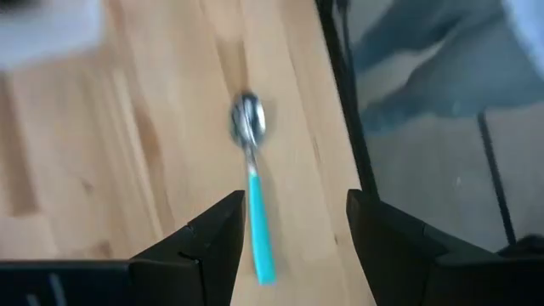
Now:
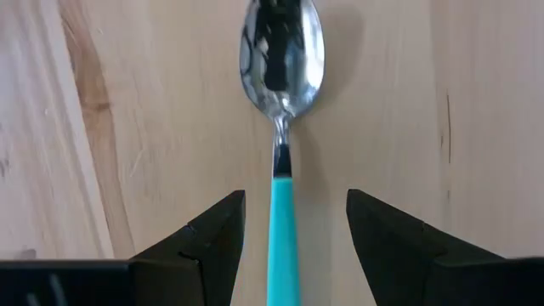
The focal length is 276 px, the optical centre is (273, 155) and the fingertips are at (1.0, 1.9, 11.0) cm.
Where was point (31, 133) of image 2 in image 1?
[109, 170]
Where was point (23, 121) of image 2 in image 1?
[105, 163]
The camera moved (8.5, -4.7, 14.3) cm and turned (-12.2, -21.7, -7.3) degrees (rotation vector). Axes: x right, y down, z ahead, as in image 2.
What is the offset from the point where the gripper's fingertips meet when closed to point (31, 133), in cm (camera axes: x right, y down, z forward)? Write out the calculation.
In image 1: (109, 170)
Lens distortion: small
With the camera's turn undone = (109, 170) rotated by (12.2, 21.7, 7.3) degrees = (231, 100)
Shift in x = 231 - 31 = 200 px
Pixels from centre = 231 - 273 = -42 px
Depth = (focal length * move right - pixels from centre * move ahead) / shift = (276 * 8.5 - (-42) * 14.3) / 200 = (2346 - (-600.6)) / 200 = 2946.6 / 200 = 14.7 cm
Right of the camera ≈ -13.1 cm
Down from the camera ≈ -1.2 cm
Offset = (right, down, depth) - fingertips = (-13.1, -1.2, 14.7) - (1.0, 1.9, 11.0) = (-14.1, -3.1, 3.7) cm
If I closed now, would that point be between the fingertips? no
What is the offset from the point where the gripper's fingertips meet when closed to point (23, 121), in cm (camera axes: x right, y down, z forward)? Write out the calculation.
In image 1: (105, 163)
Lens distortion: small
With the camera's turn undone = (105, 163) rotated by (12.2, 21.7, 7.3) degrees = (228, 93)
Shift in x = 228 - 23 = 205 px
Pixels from centre = 228 - 273 = -45 px
Depth = (focal length * move right - pixels from centre * move ahead) / shift = (276 * 8.5 - (-45) * 14.3) / 205 = (2346 - (-643.5)) / 205 = 2989.5 / 205 = 14.6 cm
Right of the camera ≈ -13.4 cm
Down from the camera ≈ -1.8 cm
Offset = (right, down, depth) - fingertips = (-13.4, -1.8, 14.6) - (1.0, 1.9, 11.0) = (-14.4, -3.7, 3.6) cm
If I closed now, would that point be between the fingertips? no
